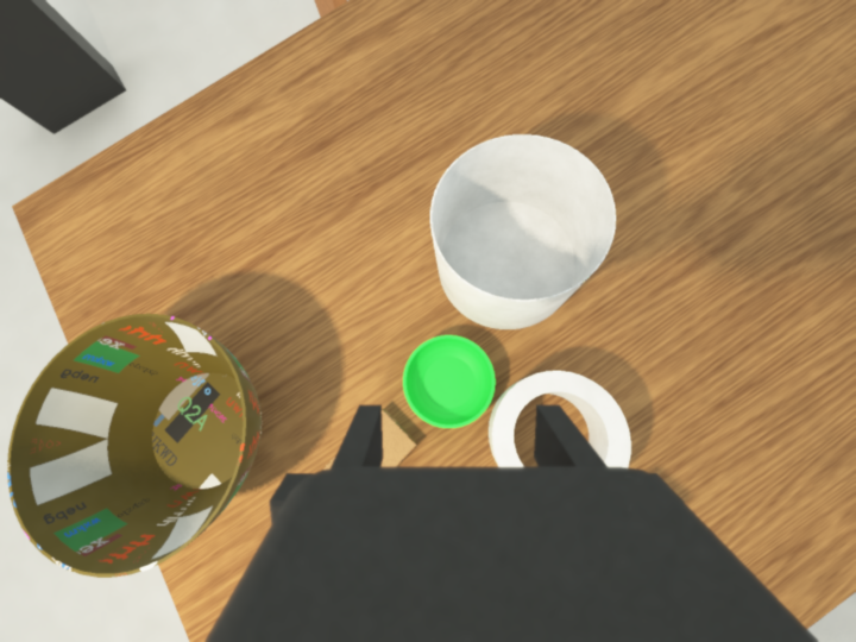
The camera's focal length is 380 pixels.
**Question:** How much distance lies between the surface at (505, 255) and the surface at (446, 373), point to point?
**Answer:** approximately 5.4 in

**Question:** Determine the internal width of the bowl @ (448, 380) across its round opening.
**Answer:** approximately 3.1 in

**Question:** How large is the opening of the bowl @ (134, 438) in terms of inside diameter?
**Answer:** approximately 7.5 in

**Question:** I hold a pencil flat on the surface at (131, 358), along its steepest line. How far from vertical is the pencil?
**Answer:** approximately 23°

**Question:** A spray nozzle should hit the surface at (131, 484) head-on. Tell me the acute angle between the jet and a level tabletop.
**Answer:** approximately 28°

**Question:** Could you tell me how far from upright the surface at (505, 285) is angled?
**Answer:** approximately 90°

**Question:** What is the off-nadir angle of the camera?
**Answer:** approximately 14°

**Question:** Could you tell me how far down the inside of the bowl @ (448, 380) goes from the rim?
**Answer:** approximately 0.9 in

